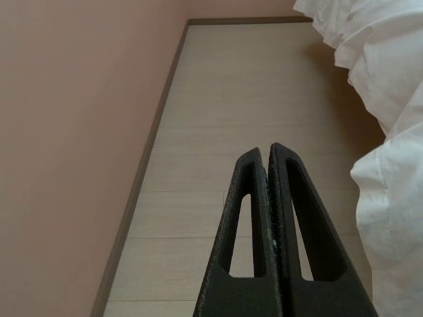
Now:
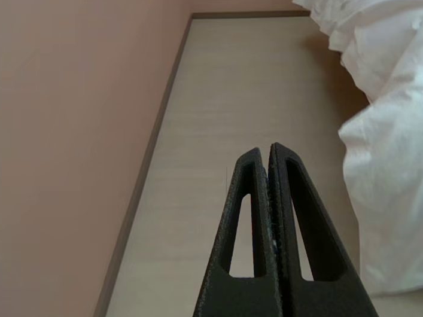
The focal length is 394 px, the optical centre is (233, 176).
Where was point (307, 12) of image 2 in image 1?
[308, 20]
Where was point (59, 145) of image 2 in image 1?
[26, 189]
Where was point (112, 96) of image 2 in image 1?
[95, 121]
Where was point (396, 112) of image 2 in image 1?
[419, 152]
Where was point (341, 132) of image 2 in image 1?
[354, 171]
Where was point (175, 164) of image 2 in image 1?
[168, 187]
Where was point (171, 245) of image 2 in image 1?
[162, 283]
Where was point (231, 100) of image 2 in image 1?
[229, 114]
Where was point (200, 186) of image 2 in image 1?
[194, 213]
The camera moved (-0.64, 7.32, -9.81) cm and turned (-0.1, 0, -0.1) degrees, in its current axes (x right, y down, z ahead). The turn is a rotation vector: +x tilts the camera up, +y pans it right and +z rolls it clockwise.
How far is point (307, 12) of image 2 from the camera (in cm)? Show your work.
Match in image 1: (308, 20)
Lens distortion: small
Without the rotation = (308, 20) rotated by (0.1, 0, 0.1) degrees = (308, 19)
Shift in y = 19 − 12 = 7 px, too small to triangulate
Estimated depth ≈ 275.4 cm
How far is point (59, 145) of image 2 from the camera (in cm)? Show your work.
Match in image 1: (26, 189)
Lens distortion: small
Without the rotation = (26, 189) rotated by (0.1, 0, 0.1) degrees = (26, 188)
Shift in y = 188 − 145 = 43 px
Pixels from centre = 188 − 176 = 12 px
Depth = (focal length × move down − pixels from centre × move ahead) ÷ shift = (394 × 7.32 − 12 × (-9.81)) ÷ 43 = (2884.08 − (-117.72)) ÷ 43 = 3001.8 ÷ 43 = 69.8 cm
